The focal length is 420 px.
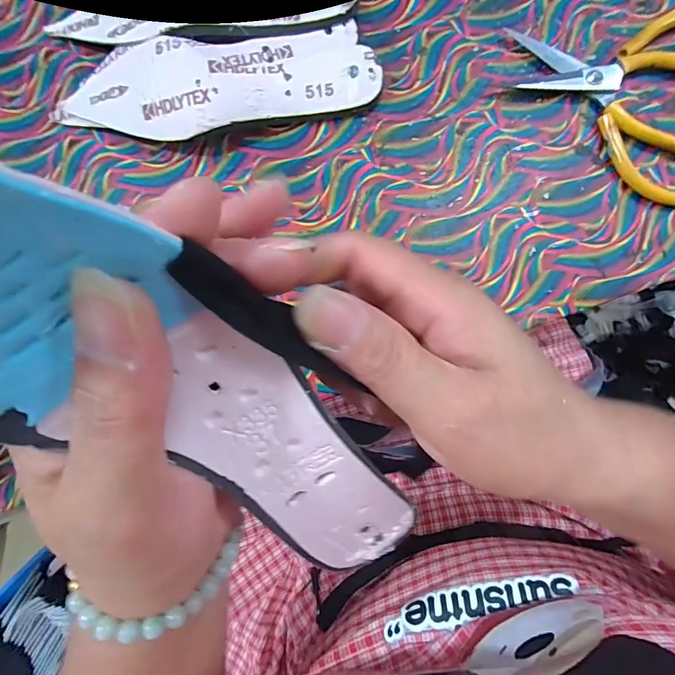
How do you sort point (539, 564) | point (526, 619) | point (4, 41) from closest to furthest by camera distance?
point (526, 619)
point (539, 564)
point (4, 41)

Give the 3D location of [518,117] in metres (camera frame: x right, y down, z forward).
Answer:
(0.141, -0.171, 0.324)

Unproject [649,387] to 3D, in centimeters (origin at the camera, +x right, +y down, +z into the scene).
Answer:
(69.5, 11.3, 92.7)

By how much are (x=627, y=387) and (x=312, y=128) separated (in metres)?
0.944

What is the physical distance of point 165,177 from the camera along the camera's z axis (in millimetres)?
332

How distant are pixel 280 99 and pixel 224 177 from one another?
72 millimetres

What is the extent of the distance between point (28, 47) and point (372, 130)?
0.298m

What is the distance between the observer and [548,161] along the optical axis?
31.8cm

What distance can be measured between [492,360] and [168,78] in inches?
12.42

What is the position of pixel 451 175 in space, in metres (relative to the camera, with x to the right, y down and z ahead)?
(0.088, -0.126, 0.322)

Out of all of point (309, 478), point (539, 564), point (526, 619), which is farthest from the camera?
point (539, 564)

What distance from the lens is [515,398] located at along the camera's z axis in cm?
12.9

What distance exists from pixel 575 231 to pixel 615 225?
0.097 ft

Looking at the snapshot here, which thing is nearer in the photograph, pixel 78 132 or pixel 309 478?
pixel 309 478

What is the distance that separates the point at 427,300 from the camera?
0.135m

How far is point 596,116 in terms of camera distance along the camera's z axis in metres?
0.319

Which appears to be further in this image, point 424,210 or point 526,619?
point 424,210

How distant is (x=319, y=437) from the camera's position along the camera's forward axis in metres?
0.139

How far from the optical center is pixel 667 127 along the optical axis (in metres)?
0.316

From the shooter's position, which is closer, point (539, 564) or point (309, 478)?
point (309, 478)

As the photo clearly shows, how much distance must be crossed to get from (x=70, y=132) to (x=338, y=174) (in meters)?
0.223

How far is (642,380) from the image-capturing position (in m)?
0.928

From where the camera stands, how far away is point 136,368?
9.5 centimetres
